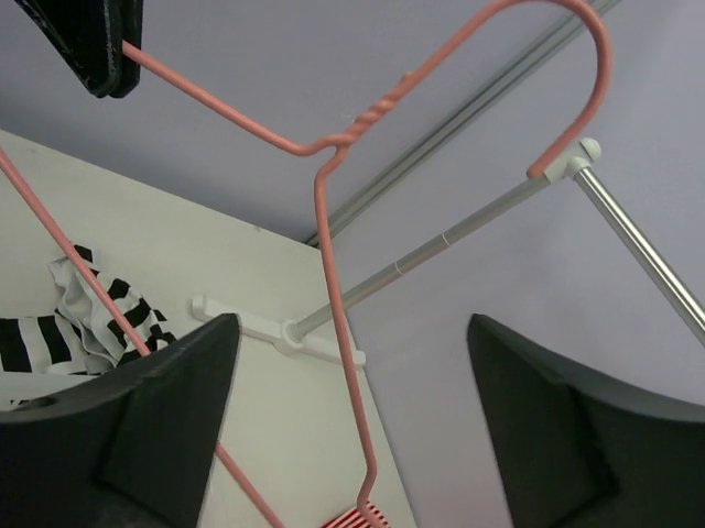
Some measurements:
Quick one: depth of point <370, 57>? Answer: about 694 mm
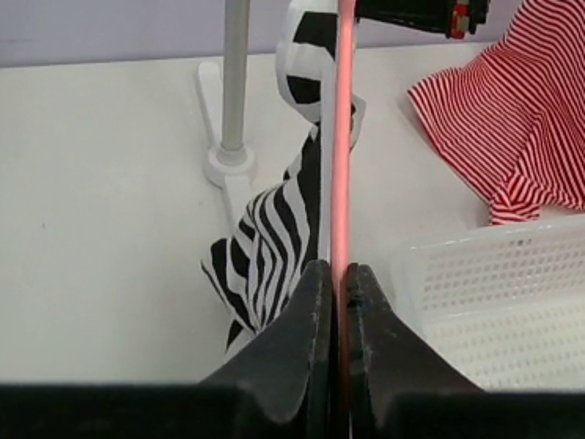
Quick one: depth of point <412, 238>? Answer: about 706 mm
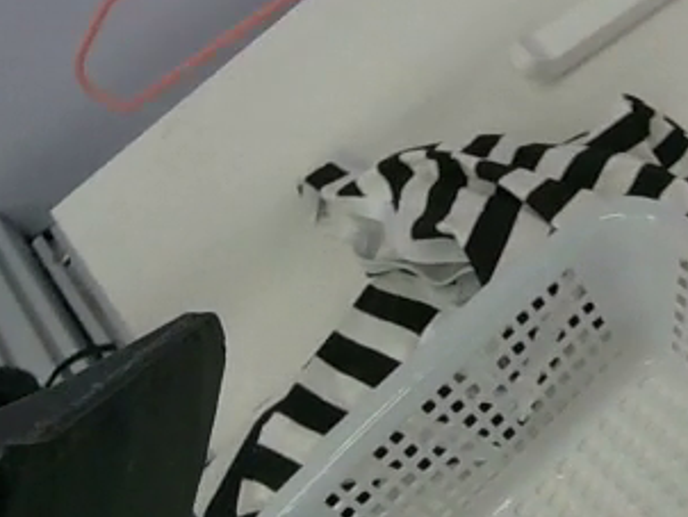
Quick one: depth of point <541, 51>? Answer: about 594 mm
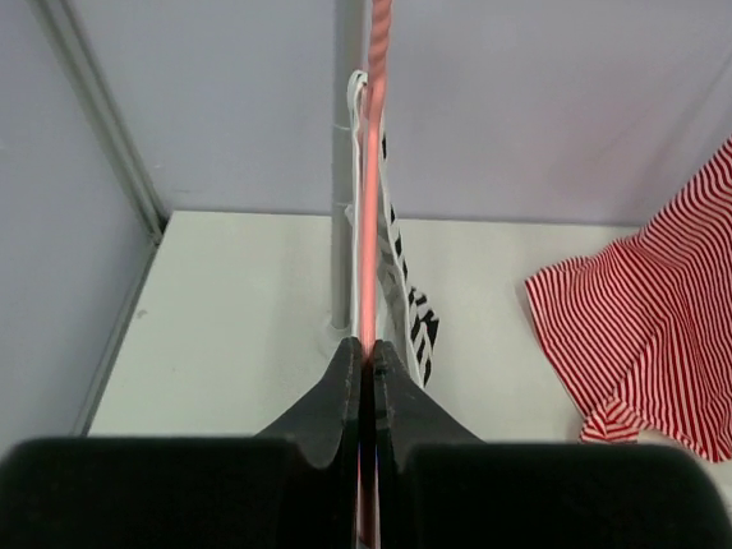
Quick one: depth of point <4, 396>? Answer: about 515 mm
